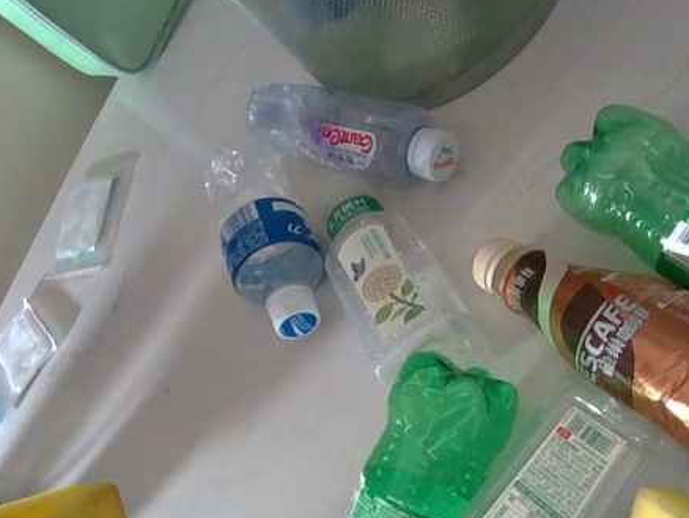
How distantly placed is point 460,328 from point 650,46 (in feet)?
0.711

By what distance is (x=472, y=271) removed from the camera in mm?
373

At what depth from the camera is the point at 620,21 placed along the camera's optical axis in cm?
39.3

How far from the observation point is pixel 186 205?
56.6 centimetres

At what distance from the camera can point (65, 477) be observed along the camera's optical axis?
1.654ft

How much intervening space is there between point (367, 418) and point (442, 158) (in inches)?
6.58

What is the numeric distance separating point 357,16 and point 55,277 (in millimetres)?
428

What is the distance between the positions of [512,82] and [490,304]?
0.162 metres

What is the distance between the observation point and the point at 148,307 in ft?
1.755

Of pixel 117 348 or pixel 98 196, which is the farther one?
pixel 98 196

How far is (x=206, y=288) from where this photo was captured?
50.3 centimetres

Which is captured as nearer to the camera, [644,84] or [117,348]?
[644,84]

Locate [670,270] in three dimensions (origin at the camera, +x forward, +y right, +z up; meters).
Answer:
(0.273, 0.148, -0.005)

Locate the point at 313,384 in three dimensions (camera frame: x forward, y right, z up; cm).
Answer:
(40.4, -2.0, -8.3)

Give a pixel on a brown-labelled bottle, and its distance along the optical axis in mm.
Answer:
[655,345], 243 mm

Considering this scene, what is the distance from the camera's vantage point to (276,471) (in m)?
0.392

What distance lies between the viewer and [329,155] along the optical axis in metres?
0.427

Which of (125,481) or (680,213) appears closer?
(680,213)
